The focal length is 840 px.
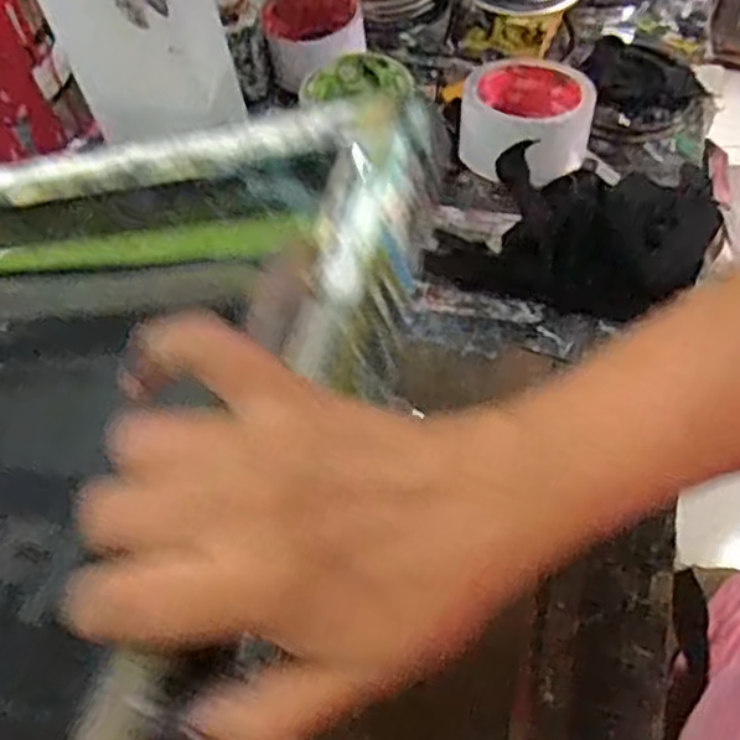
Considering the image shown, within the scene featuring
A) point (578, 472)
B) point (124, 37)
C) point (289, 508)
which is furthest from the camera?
point (124, 37)

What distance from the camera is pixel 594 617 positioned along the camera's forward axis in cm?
46.7

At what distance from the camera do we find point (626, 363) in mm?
296

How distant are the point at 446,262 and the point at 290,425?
0.373 metres

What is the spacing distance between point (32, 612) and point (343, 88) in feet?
1.486

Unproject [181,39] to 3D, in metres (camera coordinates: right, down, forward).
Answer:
(-0.120, -0.209, 0.544)

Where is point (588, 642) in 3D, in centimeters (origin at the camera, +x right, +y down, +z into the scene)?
(12.2, 15.3, 46.0)

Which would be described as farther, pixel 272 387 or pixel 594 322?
pixel 594 322

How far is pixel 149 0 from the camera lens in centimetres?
52.0

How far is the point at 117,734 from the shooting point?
0.747 feet

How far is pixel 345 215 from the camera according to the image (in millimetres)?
364

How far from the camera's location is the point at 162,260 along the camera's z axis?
0.462 metres

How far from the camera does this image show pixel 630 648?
460mm

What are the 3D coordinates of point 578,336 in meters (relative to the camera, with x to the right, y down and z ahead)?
(0.141, -0.022, 0.563)

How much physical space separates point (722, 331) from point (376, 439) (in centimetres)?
14.4

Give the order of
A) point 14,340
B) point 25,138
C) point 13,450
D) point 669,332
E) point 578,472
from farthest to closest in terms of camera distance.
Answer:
point 25,138
point 14,340
point 13,450
point 669,332
point 578,472

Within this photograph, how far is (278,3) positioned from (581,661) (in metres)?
0.549

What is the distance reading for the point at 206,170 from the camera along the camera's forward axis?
1.399ft

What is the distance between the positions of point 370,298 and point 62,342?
0.657 ft

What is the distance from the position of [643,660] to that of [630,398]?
0.771ft

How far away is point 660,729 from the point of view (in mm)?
437

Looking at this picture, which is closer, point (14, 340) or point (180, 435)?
point (180, 435)
